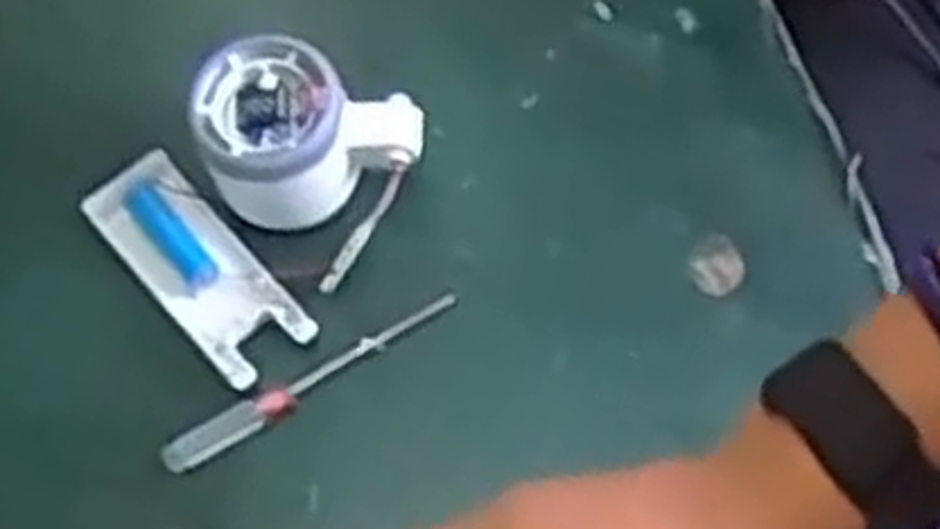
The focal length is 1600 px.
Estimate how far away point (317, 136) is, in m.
0.597
